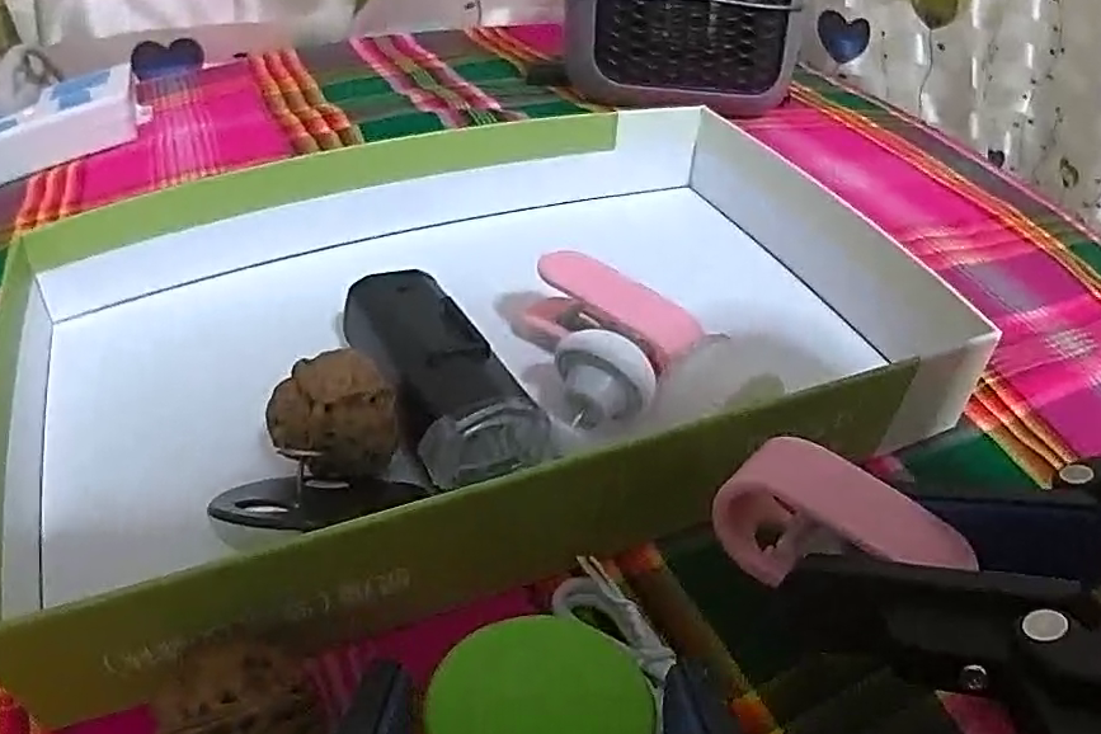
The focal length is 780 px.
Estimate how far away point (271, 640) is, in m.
0.136
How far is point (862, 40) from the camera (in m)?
0.520
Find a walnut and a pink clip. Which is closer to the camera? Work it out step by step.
Walnut: at (329, 417), depth: about 15.3 cm
Pink clip: at (794, 485), depth: about 13.1 cm
Depths: 13.1 < 15.3
Closer: pink clip
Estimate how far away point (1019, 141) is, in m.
0.739
